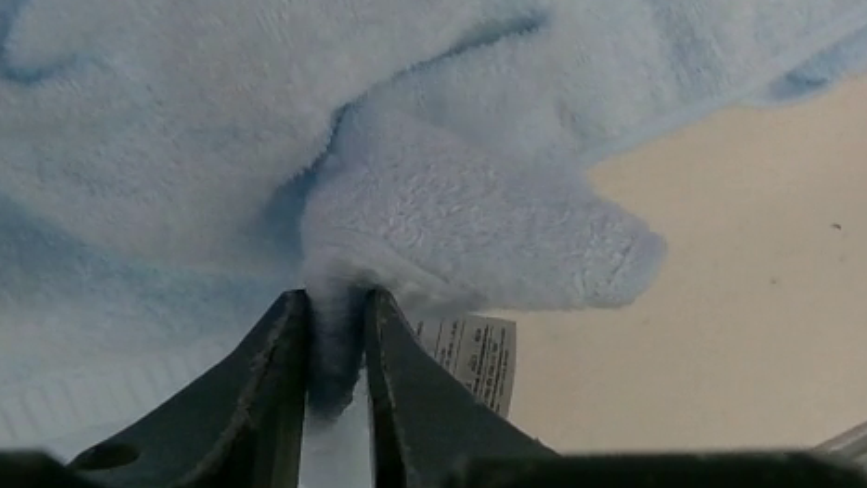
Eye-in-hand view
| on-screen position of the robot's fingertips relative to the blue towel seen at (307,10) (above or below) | Below. |
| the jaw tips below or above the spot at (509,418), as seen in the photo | Above. |
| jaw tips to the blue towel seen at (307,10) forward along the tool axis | 63 millimeters. |
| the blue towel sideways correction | Left by 9 millimeters. |
